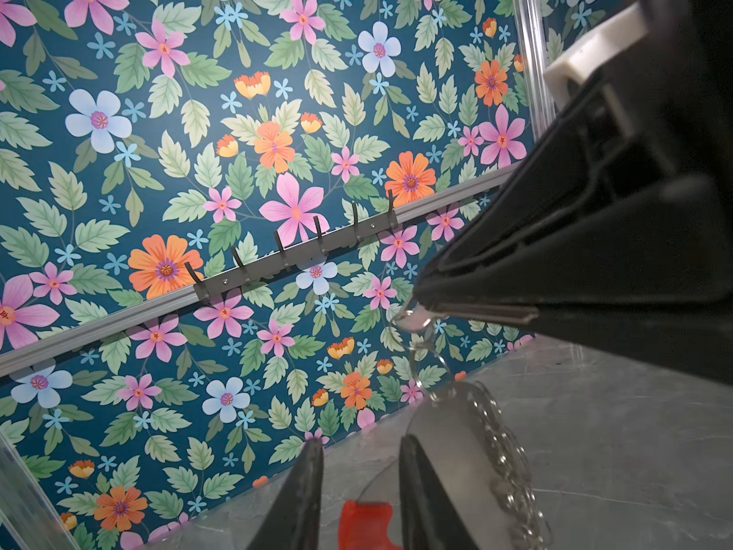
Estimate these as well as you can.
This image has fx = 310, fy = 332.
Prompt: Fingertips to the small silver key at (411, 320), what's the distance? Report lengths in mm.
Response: About 44 mm

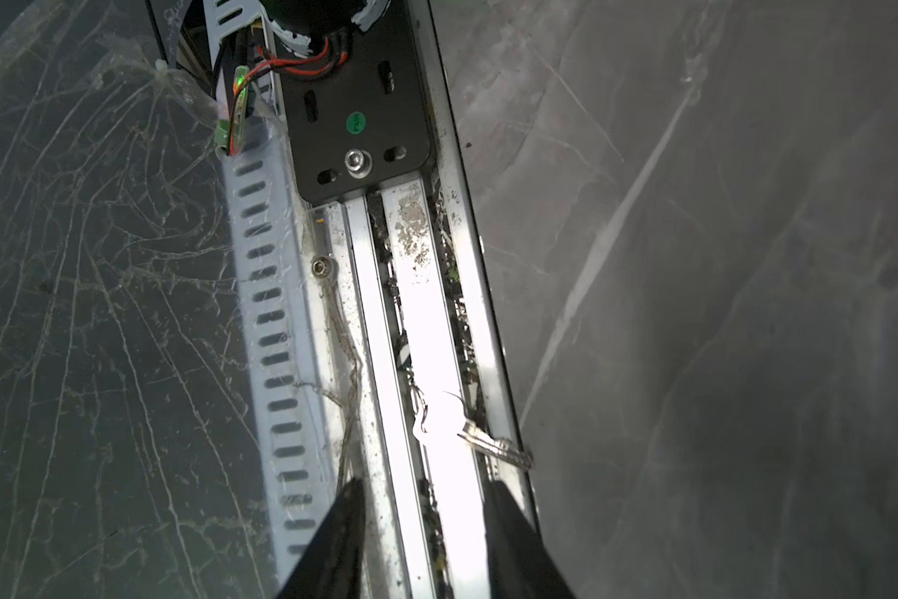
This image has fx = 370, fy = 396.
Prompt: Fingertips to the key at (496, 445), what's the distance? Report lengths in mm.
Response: About 76 mm

